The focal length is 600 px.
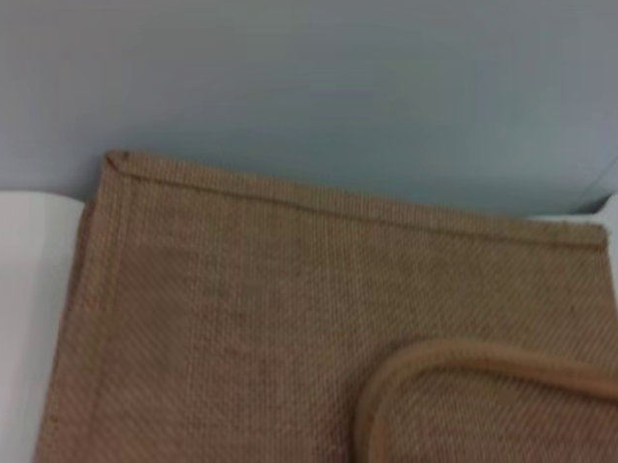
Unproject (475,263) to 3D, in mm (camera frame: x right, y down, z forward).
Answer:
(130, 25, 470)

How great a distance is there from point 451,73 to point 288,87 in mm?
114

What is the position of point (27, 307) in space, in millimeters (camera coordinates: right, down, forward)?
(-197, 53, 421)

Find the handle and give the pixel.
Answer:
[467, 354]

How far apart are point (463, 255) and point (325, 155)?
13.4 centimetres

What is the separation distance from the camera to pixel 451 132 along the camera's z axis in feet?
1.531

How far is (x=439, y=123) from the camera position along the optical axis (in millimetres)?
457

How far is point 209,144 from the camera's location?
17.58 inches

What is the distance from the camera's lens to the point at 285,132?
1.464ft

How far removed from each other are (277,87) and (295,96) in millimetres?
16

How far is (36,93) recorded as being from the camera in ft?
1.294

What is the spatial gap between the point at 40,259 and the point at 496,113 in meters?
0.355

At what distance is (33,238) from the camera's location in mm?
444

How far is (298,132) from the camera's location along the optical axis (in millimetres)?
448

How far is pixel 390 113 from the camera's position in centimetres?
44.3
